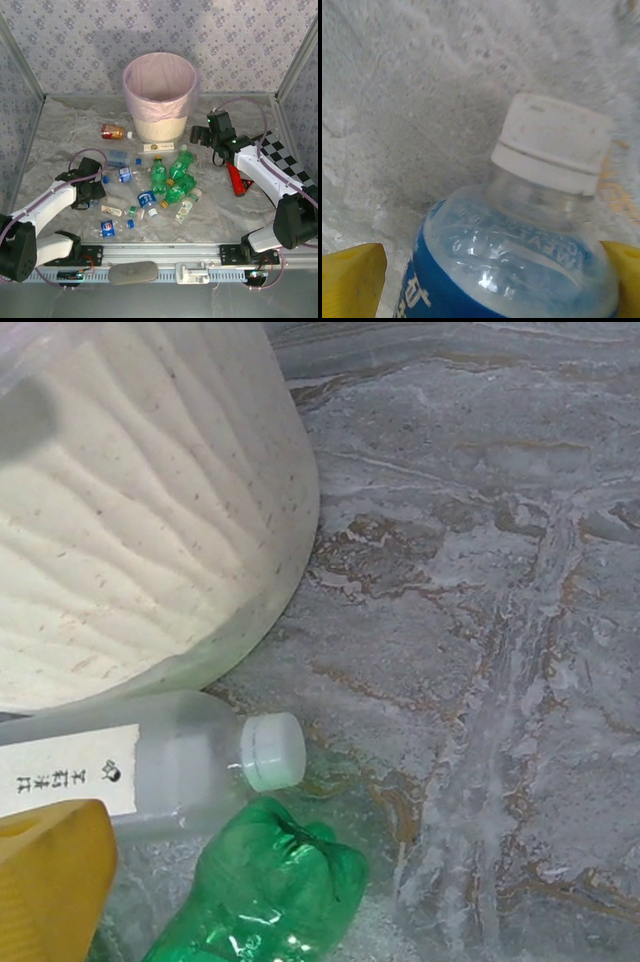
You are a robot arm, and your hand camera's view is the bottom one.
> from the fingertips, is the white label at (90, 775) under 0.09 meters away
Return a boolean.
False
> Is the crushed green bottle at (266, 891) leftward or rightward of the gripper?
left
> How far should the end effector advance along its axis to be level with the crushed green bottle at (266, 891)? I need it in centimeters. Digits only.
7.0
